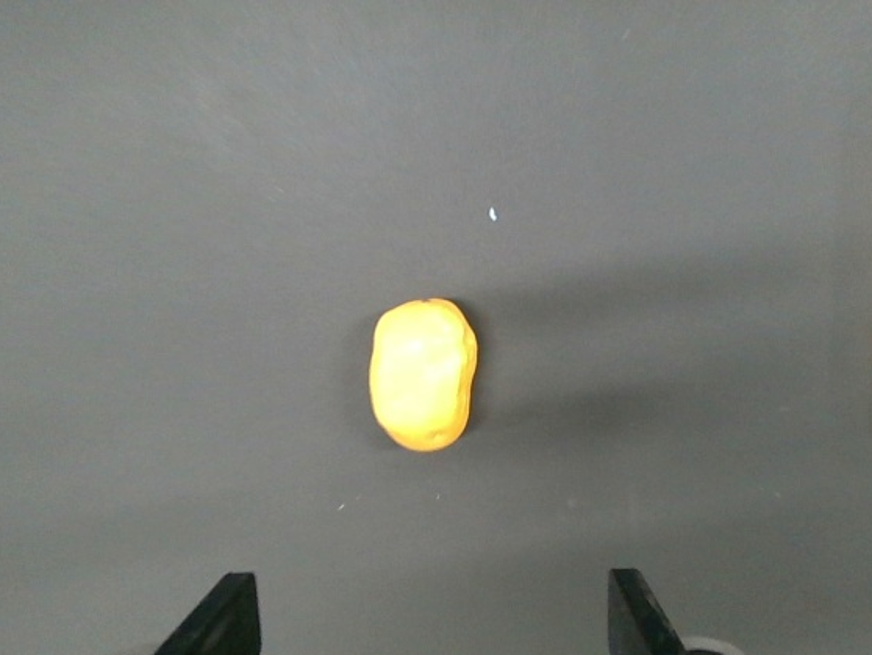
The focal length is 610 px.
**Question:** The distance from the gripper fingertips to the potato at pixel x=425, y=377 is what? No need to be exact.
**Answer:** 19cm in a straight line.

